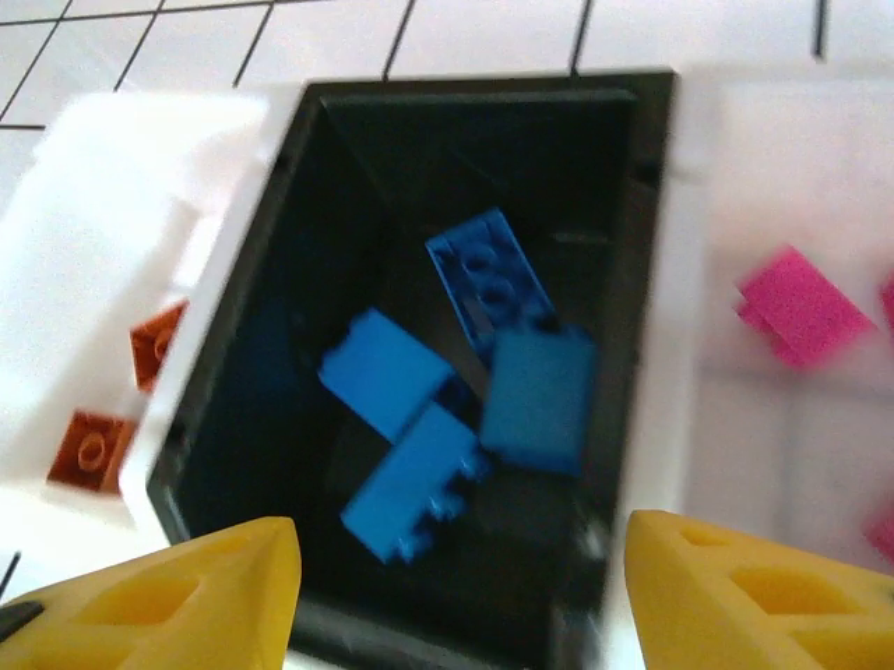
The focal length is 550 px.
**Question:** To set a sponge in the same half of the image as the pink brick located at (792, 306), should the robot put it in the right or left half?
**Answer:** Right.

**Question:** In a swap of the pink brick located at (792, 306) and the small blue plastic brick located at (405, 492), is the small blue plastic brick located at (405, 492)'s trip across the image toward the right or left?
**Answer:** Right.

**Question:** In pixel coordinates where y counts downward from the top row, which of the pink brick located at (792, 306) or the small blue plastic brick located at (405, 492) has the larger y value?
**Answer:** The small blue plastic brick.

